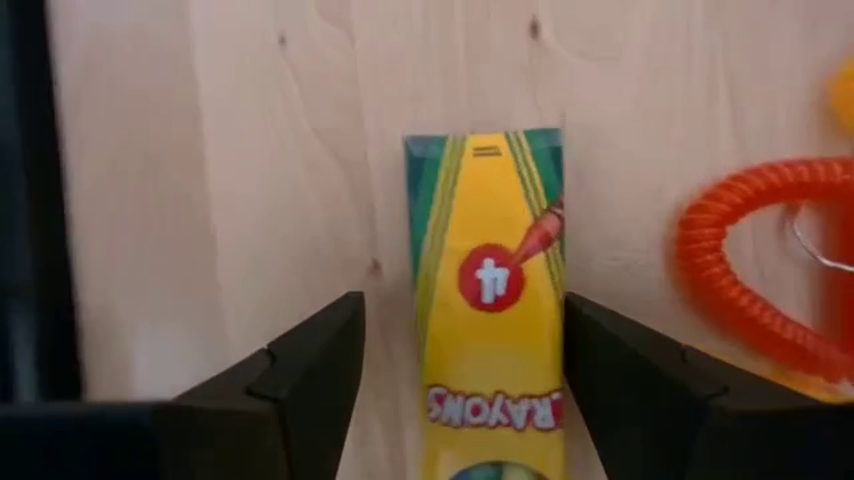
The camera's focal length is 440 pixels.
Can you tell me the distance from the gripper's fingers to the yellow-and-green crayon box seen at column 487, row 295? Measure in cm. 2 cm
